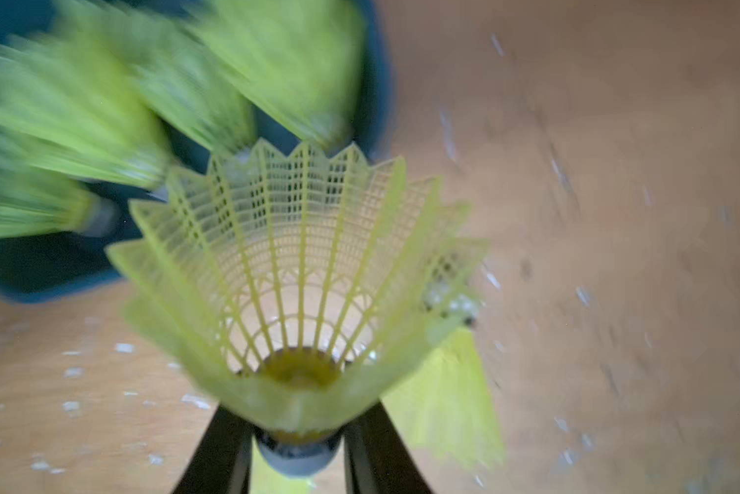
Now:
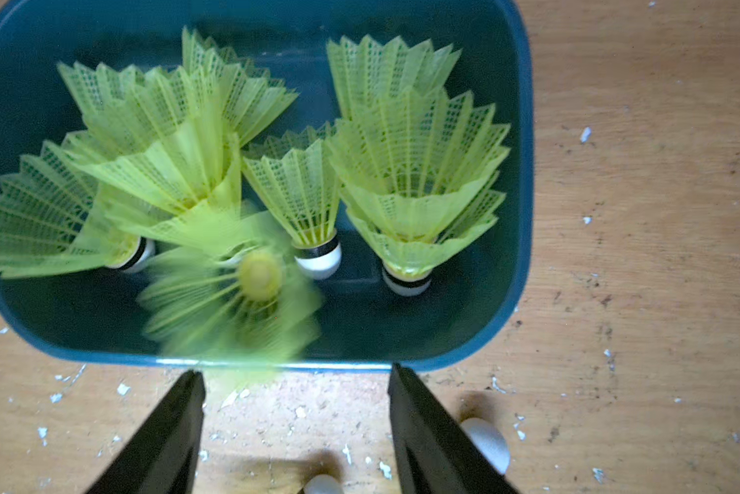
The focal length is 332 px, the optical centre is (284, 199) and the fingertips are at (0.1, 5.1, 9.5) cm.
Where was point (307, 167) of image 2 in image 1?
[187, 74]
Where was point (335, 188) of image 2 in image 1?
[228, 85]
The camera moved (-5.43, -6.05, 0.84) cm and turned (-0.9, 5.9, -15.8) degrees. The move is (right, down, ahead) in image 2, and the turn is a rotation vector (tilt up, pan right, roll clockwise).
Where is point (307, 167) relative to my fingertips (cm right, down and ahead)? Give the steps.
Same point in image 1: (187, 74)
Lens distortion: small
With the camera's turn undone = (187, 74) rotated by (0.9, -5.9, 15.8) degrees = (189, 37)
Parallax in y = 37 - 167 = -130 px
Pixels from centre = 37 - 199 = -162 px
Depth = (focal length * move down - pixels from centre * move ahead) / parallax = (332 * (-6.05) - (-162) * 0.84) / (-130) = (-2008.6 - (-136.08)) / (-130) = -1872.52 / (-130) = 14.4 cm
Right of the camera = (x - centre x) * depth / focal length = (307 - 284) * 14.4 / 332 = 1.0 cm
Down from the camera = (y - centre y) * depth / focal length = (167 - 199) * 14.4 / 332 = -1.4 cm
Offset = (right, down, depth) - fingertips = (1.0, -1.4, 14.4) - (0.1, 5.1, 9.5) = (0.9, -6.5, 4.9) cm
Would closing now pinch that exact spot? no
